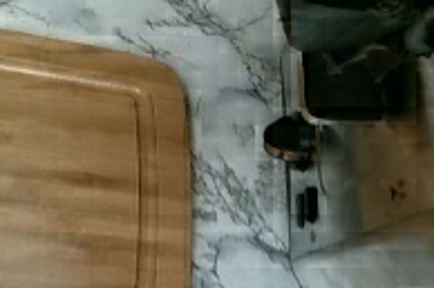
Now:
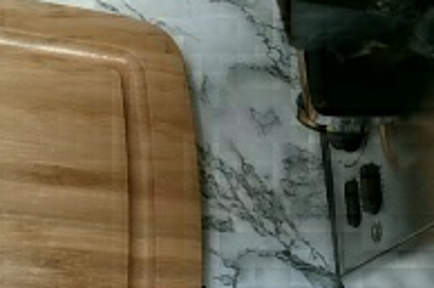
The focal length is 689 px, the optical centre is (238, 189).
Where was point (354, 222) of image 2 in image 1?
[300, 224]
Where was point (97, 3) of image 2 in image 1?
[118, 37]
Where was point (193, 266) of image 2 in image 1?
[185, 250]
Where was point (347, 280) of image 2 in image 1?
[295, 264]
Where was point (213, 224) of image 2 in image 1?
[201, 215]
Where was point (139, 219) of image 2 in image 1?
[147, 214]
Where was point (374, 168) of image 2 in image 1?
[314, 190]
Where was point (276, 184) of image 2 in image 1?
[250, 184]
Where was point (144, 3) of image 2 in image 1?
[154, 36]
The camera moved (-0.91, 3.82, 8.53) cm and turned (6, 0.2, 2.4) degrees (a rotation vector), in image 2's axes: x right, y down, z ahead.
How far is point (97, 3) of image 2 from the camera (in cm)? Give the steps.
Match in image 1: (118, 37)
Lens distortion: small
With the camera's turn undone = (118, 37) rotated by (-6, -0.2, -2.4) degrees = (113, 116)
Shift in y = 116 - 3 = 113 px
Pixels from centre = 116 - 189 = -73 px
Depth = (focal length · move down - pixels from centre · move ahead) / shift = (689 · 3.82 - (-73) · 8.53) / 113 = (2631.98 - (-622.69)) / 113 = 3254.67 / 113 = 28.8 cm
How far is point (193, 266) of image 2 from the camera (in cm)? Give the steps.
Match in image 1: (185, 250)
Lens distortion: small
With the camera's turn undone = (185, 250) rotated by (-6, -0.2, -2.4) degrees = (186, 326)
Shift in y = 326 - 266 = 60 px
Pixels from centre = 326 - 189 = 137 px
Depth = (focal length · move down - pixels from centre · move ahead) / shift = (689 · 3.82 - 137 · 8.53) / 60 = (2631.98 - 1168.61) / 60 = 1463.37 / 60 = 24.4 cm
